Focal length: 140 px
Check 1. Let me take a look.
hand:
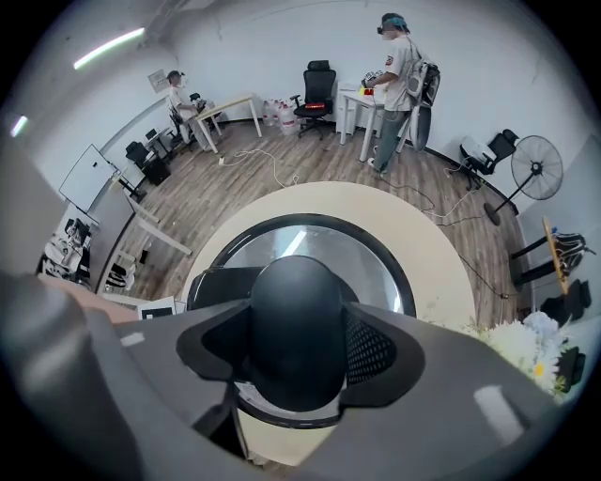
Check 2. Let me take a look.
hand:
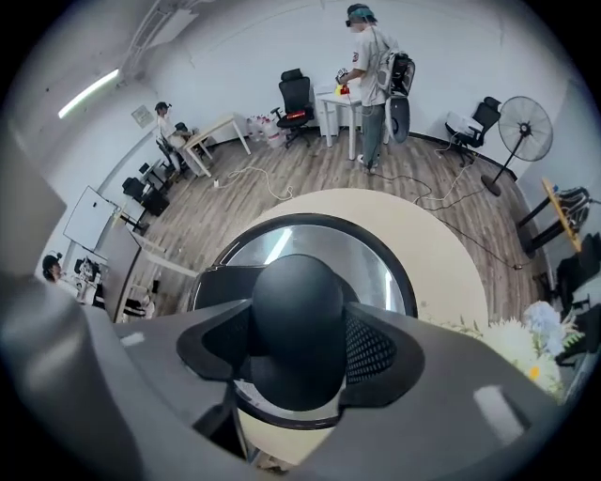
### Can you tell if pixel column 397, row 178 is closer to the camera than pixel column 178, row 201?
yes

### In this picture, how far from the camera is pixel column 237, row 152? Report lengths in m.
2.73

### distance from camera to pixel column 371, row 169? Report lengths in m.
1.57

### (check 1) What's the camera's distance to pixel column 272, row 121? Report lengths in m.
2.54

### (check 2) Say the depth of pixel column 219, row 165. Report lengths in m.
2.63

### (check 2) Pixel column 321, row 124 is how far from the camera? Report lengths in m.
2.05

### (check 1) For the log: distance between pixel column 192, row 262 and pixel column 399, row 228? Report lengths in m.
1.76

